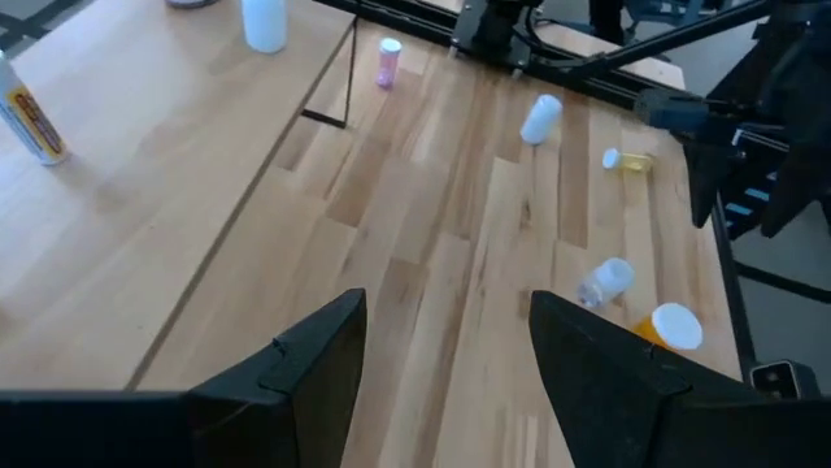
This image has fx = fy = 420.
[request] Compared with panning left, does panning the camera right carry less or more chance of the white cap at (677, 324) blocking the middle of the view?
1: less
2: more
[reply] 2
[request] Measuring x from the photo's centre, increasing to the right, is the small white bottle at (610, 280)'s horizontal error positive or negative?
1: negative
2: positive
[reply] 2
